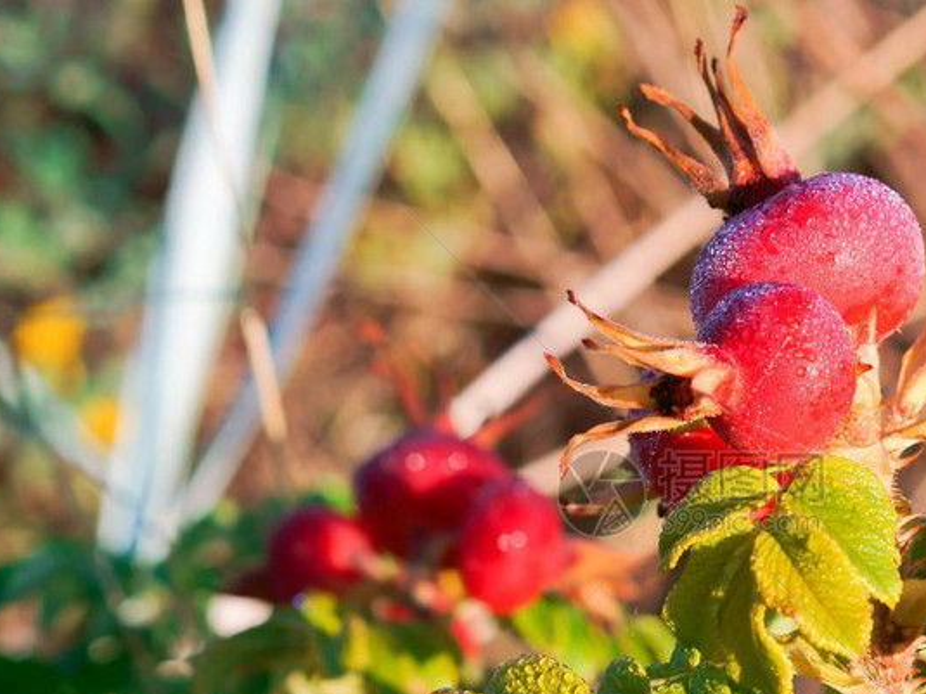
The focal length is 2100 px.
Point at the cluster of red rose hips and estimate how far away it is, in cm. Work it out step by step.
Position in the image: (424, 528)
Opposite edges: (269, 539), (556, 521)
Apparent size = sqrt((556 - 269)**2 + (539 - 521)**2) = 288 px
True size ~ 5.2 cm
Distance from the camera = focal length * true size / apparent size = 2100 * 5.2 / 288 = 37.9 cm
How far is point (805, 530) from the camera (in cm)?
22.7
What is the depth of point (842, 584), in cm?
22.5
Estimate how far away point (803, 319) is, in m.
0.24
